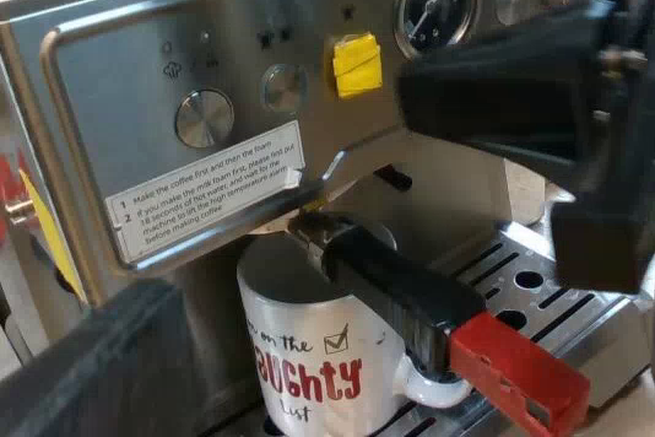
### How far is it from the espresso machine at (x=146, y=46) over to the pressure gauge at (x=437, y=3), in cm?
11.8

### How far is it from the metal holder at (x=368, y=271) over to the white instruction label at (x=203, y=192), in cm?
7.3

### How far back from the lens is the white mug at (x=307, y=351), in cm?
35.7

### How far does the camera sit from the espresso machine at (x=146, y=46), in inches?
8.5

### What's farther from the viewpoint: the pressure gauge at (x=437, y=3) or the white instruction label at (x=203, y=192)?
pressure gauge

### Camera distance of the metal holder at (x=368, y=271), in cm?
28.5

